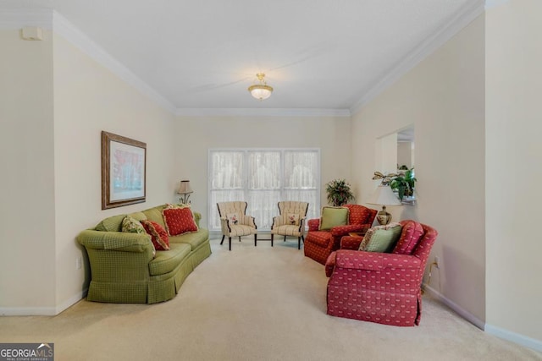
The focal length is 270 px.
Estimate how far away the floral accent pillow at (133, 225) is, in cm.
336.9
